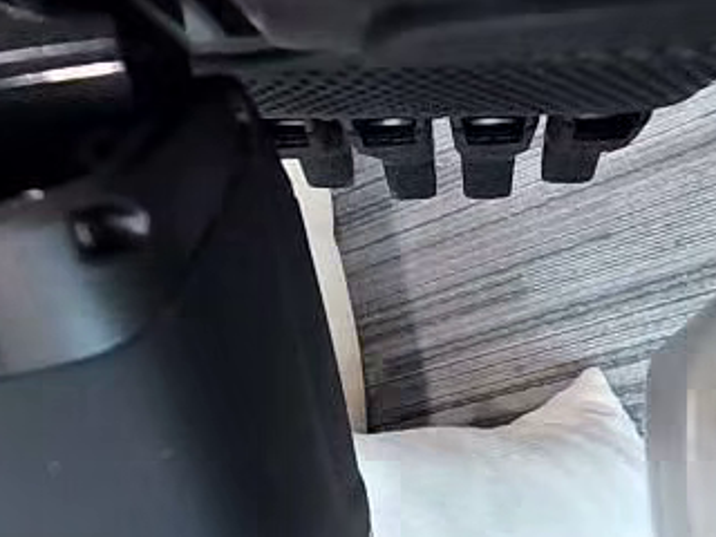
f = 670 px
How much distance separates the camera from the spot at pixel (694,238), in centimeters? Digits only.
59.4
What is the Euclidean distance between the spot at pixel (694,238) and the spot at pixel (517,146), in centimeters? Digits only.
56.8
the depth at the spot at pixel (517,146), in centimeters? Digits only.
10.2
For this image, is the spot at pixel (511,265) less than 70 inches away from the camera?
Yes
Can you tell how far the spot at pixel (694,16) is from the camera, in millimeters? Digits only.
50
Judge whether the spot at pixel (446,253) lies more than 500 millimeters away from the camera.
Yes
